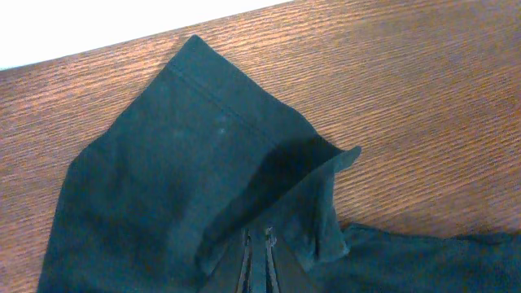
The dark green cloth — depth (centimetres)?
14.9
